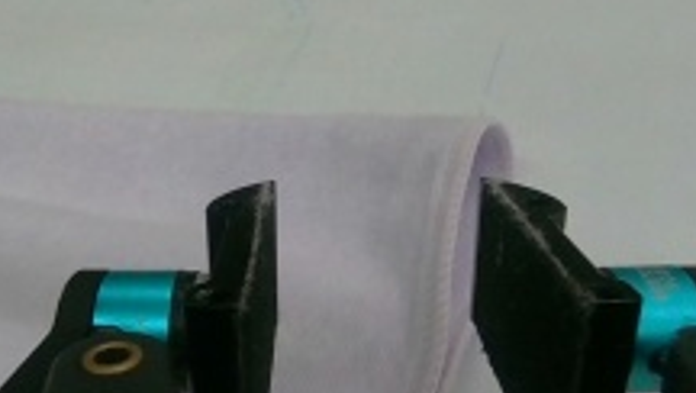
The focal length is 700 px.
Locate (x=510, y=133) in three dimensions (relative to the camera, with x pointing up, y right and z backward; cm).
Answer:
(1.8, 4.8, -21.1)

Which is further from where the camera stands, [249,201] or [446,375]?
[446,375]

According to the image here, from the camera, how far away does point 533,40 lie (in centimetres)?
23.6

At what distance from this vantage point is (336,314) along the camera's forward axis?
0.574 ft

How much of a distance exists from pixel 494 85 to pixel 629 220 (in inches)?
2.51

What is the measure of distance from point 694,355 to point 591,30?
0.18 metres

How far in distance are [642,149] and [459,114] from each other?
0.174 ft

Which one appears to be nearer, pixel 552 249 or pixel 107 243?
pixel 552 249

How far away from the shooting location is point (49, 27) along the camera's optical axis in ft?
0.98

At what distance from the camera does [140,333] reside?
7.3 cm

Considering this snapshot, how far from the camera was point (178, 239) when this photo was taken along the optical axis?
0.653 feet

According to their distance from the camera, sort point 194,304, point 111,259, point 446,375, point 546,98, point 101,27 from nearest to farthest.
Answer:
point 194,304, point 446,375, point 111,259, point 546,98, point 101,27

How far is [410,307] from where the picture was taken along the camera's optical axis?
6.72 inches

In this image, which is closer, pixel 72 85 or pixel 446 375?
pixel 446 375

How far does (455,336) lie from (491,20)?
0.411 ft

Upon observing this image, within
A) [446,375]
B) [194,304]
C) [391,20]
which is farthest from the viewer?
[391,20]

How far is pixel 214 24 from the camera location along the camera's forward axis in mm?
275

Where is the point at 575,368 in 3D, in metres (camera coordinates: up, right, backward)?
(-0.019, 0.024, -0.077)

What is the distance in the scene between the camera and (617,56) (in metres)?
0.22

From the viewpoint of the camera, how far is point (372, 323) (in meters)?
0.17

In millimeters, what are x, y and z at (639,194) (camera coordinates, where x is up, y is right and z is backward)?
(0, 77, -190)

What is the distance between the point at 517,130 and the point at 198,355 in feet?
0.51

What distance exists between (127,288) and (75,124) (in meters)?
0.17
